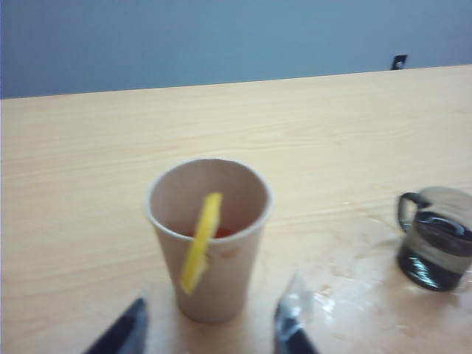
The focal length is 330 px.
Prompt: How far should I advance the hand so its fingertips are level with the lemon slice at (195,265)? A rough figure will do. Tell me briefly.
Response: The axial distance from the jaws to the lemon slice at (195,265) is 0.04 m.

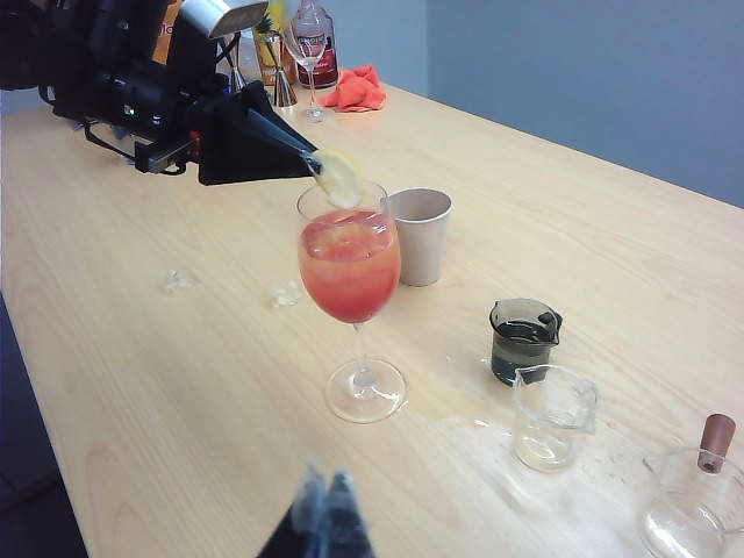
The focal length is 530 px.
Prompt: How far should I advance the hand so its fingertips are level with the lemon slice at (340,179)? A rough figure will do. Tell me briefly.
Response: The axial distance from the jaws to the lemon slice at (340,179) is 0.30 m.

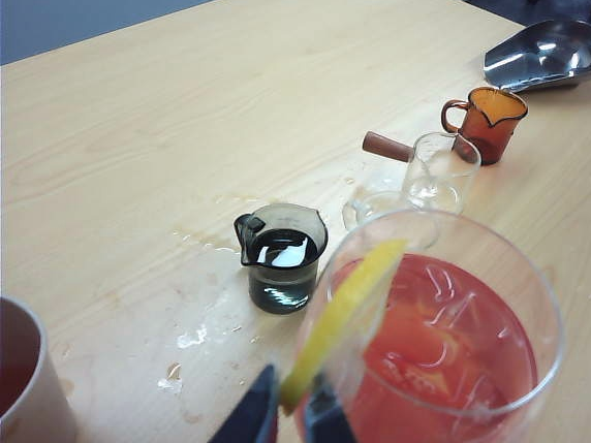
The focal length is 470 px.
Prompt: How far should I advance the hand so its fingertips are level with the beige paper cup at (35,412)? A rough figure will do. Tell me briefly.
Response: The axial distance from the jaws to the beige paper cup at (35,412) is 0.07 m.

